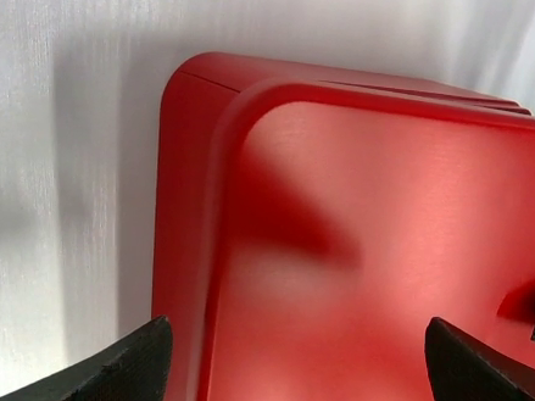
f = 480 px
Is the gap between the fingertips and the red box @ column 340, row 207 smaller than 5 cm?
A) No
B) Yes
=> B
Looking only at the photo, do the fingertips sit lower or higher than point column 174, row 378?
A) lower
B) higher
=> B
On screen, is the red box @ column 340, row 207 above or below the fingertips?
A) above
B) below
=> A
